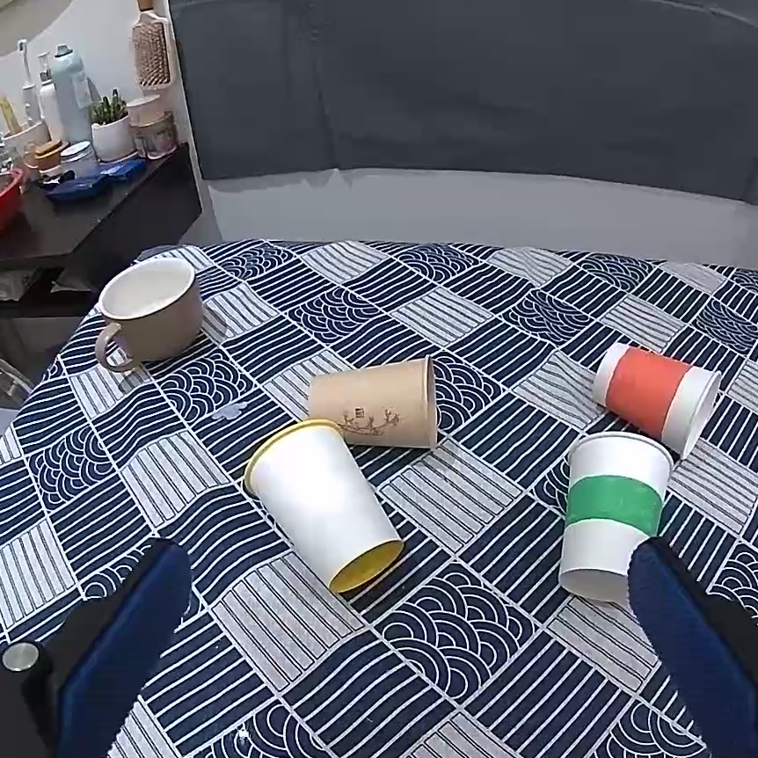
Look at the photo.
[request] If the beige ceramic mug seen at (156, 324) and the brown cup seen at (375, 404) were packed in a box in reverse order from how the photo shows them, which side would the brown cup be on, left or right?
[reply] Left.
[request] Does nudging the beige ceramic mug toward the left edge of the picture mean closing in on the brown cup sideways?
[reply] No.
